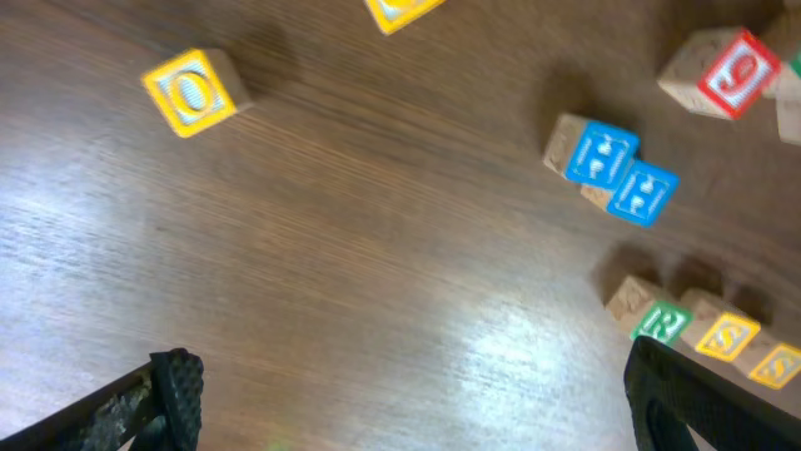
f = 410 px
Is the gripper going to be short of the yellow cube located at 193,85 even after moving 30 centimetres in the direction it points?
no
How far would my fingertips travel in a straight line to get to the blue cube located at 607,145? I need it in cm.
16.8 centimetres
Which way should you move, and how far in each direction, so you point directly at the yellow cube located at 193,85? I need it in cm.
left by 9.3 centimetres, then up by 4.9 centimetres
